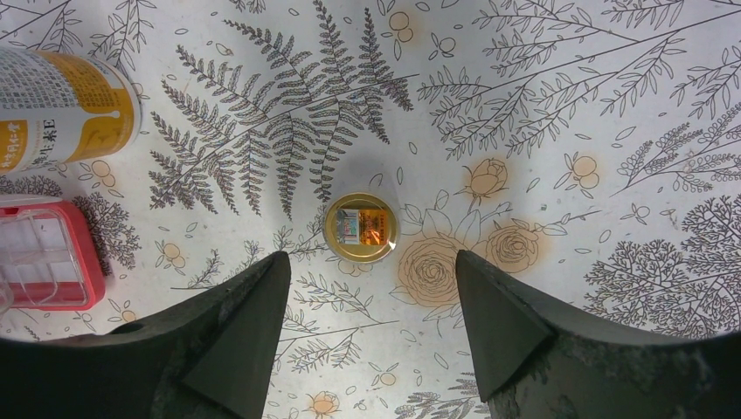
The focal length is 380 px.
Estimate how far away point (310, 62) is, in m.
0.181
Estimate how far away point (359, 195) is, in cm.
18.5
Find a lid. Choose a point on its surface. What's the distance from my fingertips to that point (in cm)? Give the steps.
Where the fingertips would meet: at (371, 260), depth ≈ 14.9 cm
Lid: at (361, 222), depth ≈ 18.5 cm
Forward = object depth − fingertip depth = 18.5 − 14.9 = 3.6 cm
Right of the fingertips ≈ -0.5 cm
Down from the fingertips ≈ -1.4 cm
Total distance = √(forward² + right² + down²) = √(3.6² + (-0.5)² + (-1.4)²) = 3.9 cm
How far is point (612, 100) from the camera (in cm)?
16.8
